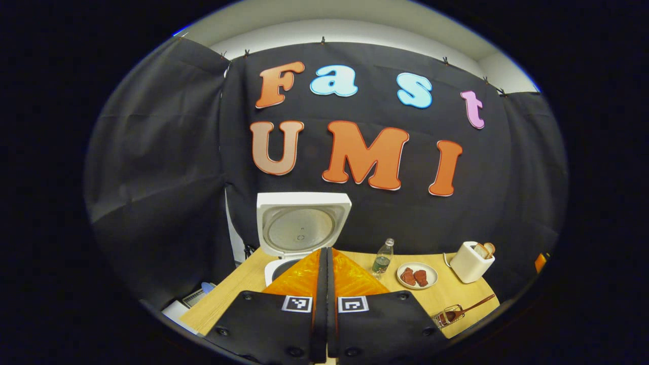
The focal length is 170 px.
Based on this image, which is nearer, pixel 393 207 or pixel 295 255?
pixel 295 255

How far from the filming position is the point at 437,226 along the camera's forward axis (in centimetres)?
68.0

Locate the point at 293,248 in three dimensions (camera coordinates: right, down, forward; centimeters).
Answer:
(-9.1, 21.8, 44.3)

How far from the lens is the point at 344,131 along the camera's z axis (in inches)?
26.65

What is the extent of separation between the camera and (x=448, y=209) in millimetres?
651

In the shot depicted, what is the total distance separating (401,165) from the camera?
665mm

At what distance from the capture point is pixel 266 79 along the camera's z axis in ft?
2.257

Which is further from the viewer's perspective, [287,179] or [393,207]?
[287,179]

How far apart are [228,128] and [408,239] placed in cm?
125.6

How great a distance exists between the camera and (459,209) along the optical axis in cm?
63.6

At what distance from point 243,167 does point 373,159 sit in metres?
0.734

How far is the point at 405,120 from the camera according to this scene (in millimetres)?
618

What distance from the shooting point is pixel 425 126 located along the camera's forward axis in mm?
603

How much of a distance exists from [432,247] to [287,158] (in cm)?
96.9

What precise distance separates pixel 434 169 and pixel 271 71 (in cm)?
105.3

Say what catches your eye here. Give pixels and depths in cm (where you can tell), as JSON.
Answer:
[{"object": "brown wooden spoon", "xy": [474, 305]}, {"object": "white rice cooker", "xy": [276, 267], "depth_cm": 39.5}, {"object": "water bottle", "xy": [382, 257]}, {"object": "wooden table", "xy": [227, 298]}, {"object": "white toaster", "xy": [471, 260]}, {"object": "wire chopstick holder", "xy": [446, 318]}]

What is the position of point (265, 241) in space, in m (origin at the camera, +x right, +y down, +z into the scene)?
(-0.158, 0.175, 0.392)

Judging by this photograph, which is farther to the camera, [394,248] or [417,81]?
[394,248]
